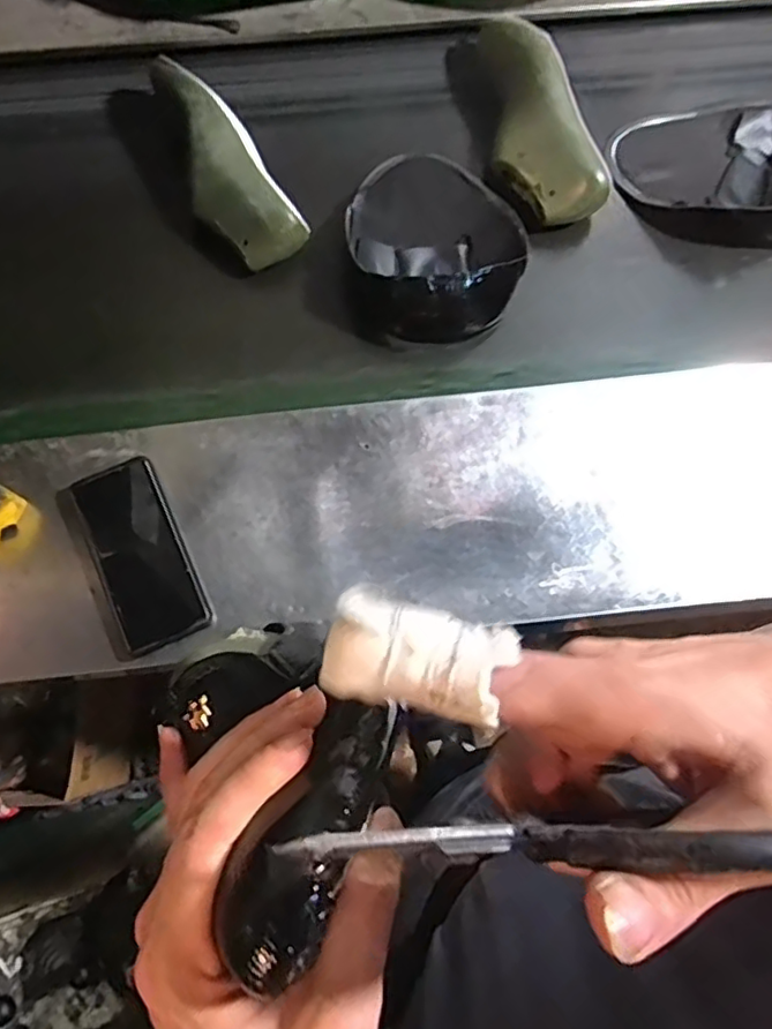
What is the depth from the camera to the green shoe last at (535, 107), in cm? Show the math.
Opposite edges: (488, 18), (573, 223)
Physical span parallel to the image plane ~ 24.7 cm
Span in pixels = sqrt((573 - 488)**2 + (223 - 18)**2) = 222 px
Focal length ~ 670 px
Distance = focal length * physical span / span in pixels = 670 * 24.7 / 222 = 74.5 cm
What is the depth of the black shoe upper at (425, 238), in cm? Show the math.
Opposite edges: (433, 154), (433, 345)
Physical span parallel to the image plane ~ 20.3 cm
Span in pixels = 345 - 154 = 191 px
Distance = focal length * physical span / span in pixels = 670 * 20.3 / 191 = 71.2 cm
